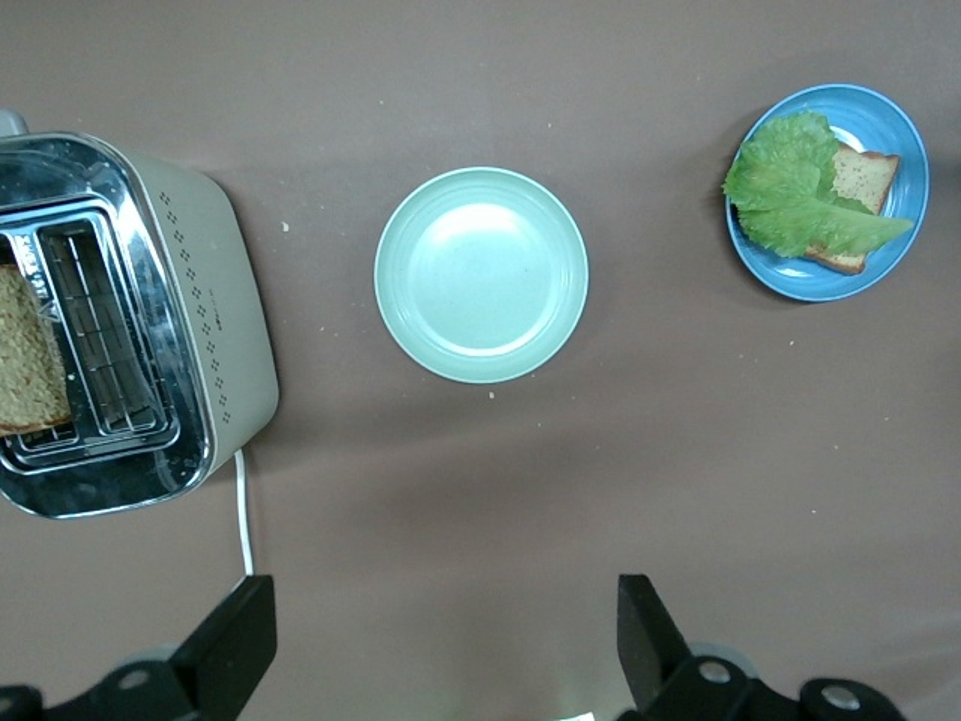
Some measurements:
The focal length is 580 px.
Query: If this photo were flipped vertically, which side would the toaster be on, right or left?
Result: left
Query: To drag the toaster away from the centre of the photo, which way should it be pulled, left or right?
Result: left
